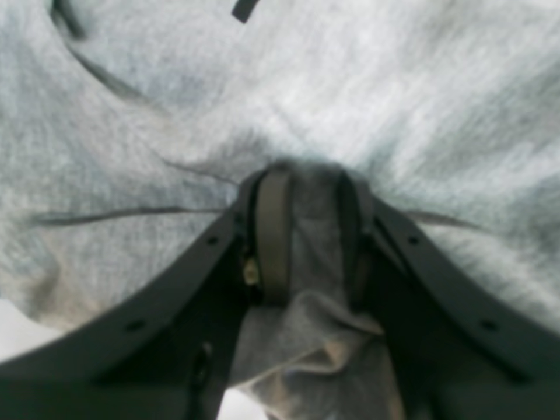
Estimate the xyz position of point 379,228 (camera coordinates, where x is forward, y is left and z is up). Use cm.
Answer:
(8.7, -2.8, -0.5)

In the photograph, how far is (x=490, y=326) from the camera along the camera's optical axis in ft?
0.177

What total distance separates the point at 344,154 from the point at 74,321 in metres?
0.119

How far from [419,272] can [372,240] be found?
0.019m

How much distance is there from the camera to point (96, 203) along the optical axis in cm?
13.0

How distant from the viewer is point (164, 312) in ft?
0.209

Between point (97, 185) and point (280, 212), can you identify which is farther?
point (97, 185)

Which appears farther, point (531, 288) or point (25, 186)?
point (25, 186)

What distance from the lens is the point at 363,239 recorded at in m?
0.086

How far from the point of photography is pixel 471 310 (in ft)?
0.187

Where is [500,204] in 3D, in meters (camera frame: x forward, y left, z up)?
(0.094, -0.070, 0.002)

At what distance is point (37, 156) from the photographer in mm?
130

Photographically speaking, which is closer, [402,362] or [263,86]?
[402,362]

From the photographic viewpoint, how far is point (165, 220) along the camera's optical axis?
4.84 inches

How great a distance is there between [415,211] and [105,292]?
0.114 meters

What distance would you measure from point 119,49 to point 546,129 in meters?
0.148

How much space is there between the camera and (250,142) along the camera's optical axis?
0.362ft

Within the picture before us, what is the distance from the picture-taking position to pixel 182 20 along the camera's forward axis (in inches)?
4.60

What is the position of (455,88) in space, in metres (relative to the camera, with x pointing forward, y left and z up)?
(0.096, -0.056, 0.039)

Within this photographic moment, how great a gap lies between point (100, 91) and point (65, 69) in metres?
0.015
